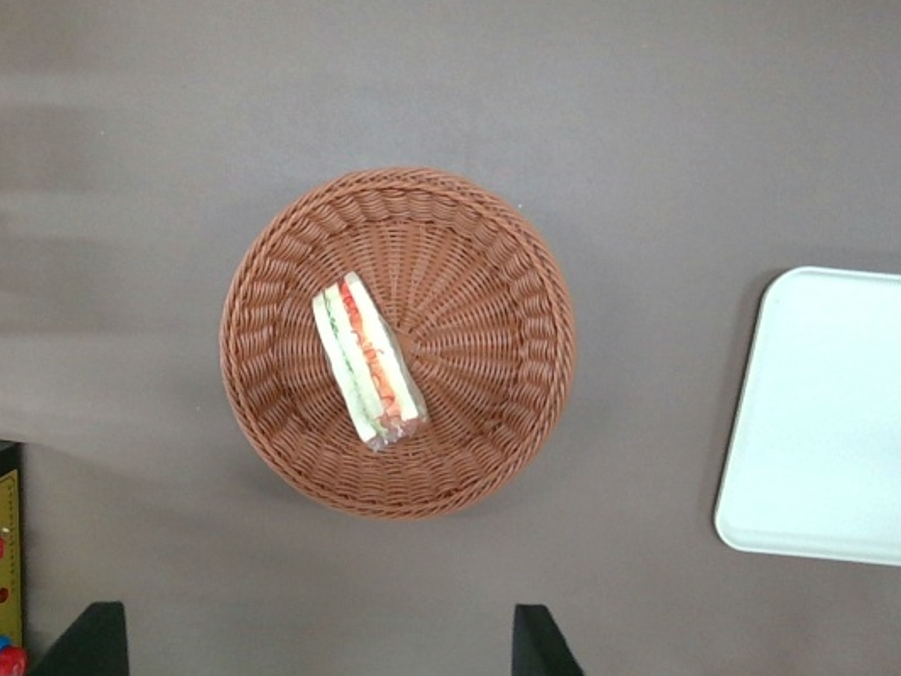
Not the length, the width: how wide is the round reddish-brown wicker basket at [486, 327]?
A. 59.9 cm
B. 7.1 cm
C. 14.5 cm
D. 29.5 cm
D.
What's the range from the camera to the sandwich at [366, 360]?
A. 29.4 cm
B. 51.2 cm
B.
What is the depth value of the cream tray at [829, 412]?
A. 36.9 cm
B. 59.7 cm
B.
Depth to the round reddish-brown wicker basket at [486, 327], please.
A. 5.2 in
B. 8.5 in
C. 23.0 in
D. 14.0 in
C.
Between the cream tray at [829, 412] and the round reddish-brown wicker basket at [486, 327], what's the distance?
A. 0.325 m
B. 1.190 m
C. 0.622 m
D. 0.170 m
A.
